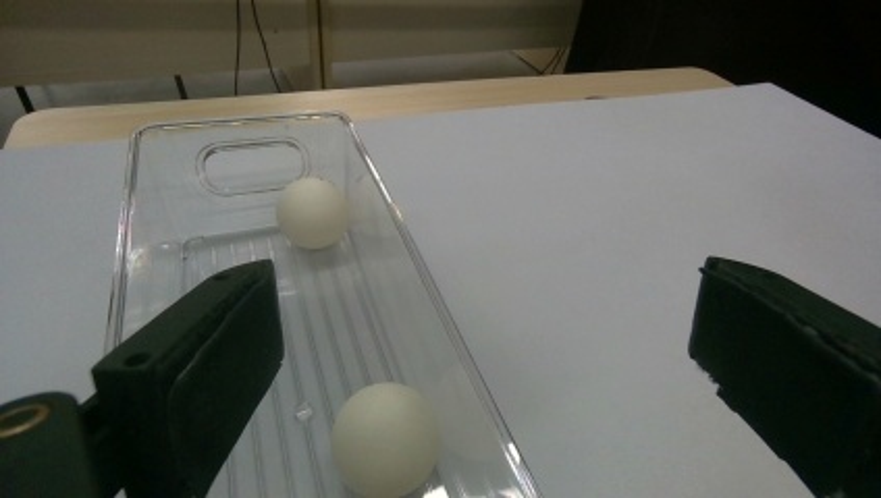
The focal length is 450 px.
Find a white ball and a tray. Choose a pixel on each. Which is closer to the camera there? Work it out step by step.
White ball: pixel (383, 436), depth ≈ 15.4 cm
Tray: pixel (370, 333), depth ≈ 23.2 cm
Depths: 15.4 < 23.2
Closer: white ball
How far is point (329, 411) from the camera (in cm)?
20.1
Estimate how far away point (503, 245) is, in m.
0.292
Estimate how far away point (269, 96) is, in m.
0.436
